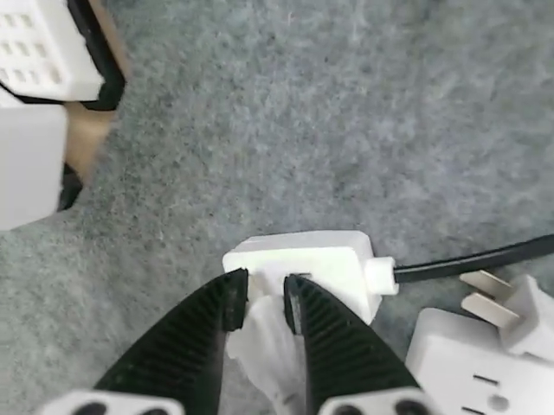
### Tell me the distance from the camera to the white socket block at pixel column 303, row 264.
about 0.123 m

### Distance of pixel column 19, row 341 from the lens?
about 0.211 m

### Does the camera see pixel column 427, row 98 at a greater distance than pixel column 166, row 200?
no

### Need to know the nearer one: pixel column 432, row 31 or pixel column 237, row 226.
pixel column 432, row 31

